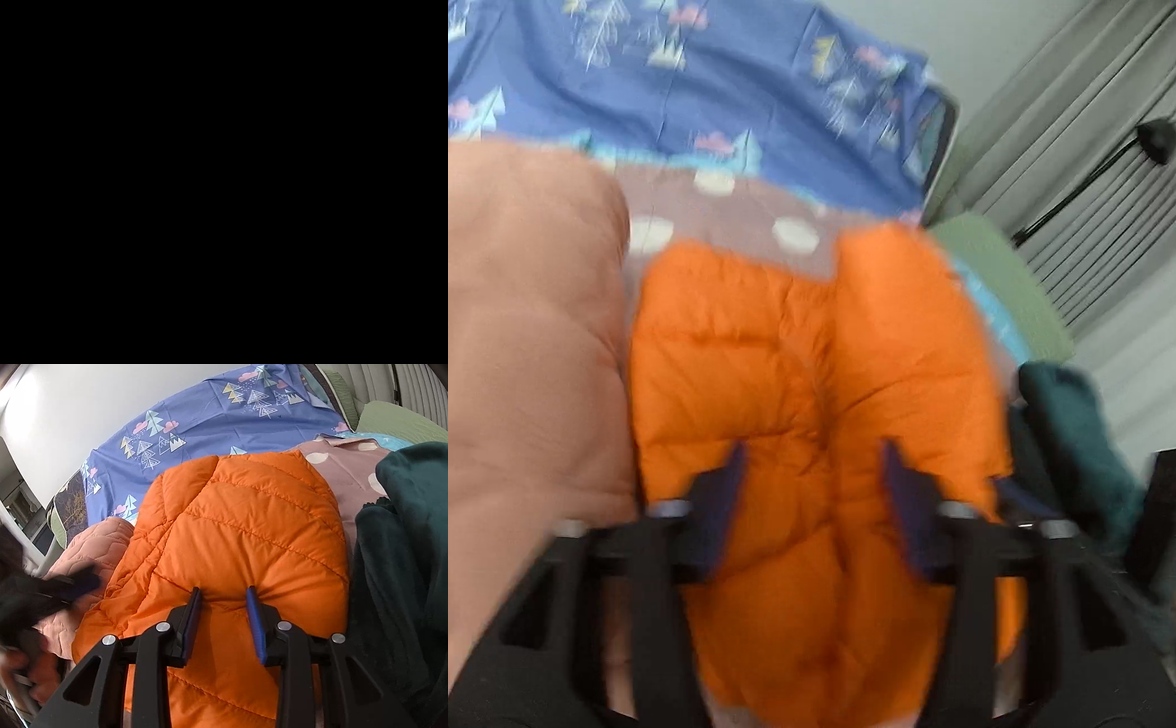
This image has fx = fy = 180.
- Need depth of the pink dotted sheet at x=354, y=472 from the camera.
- 0.322 m
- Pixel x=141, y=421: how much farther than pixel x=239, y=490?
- 0.552 m
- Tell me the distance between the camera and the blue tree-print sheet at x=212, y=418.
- 0.680 m
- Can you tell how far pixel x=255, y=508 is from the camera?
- 0.152 m
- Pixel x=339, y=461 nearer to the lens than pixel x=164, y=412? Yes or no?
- yes
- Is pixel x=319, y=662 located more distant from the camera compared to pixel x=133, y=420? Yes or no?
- no
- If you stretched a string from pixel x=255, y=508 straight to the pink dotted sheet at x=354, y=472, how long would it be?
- 0.361 m
